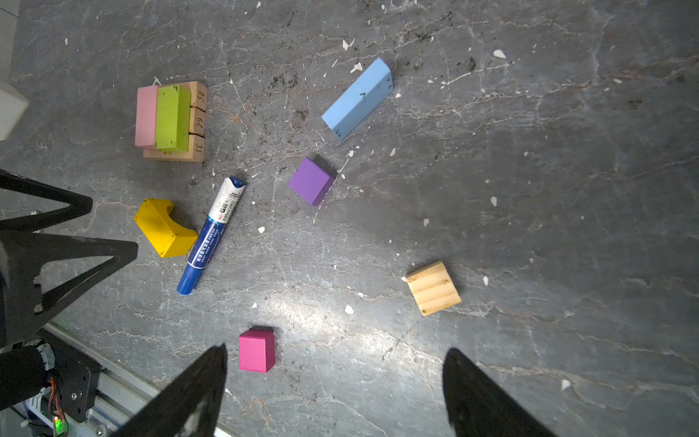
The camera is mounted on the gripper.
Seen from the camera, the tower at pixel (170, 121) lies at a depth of 25cm.
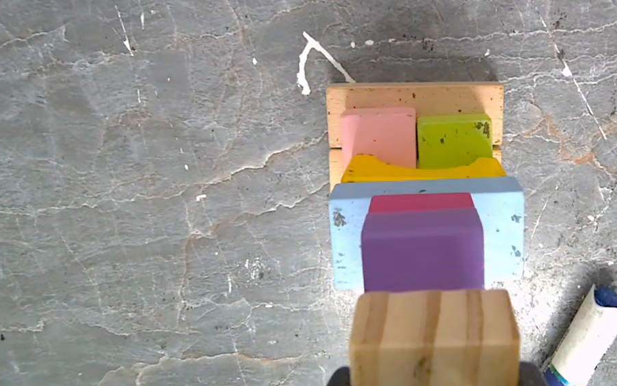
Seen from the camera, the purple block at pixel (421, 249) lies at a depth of 11cm.
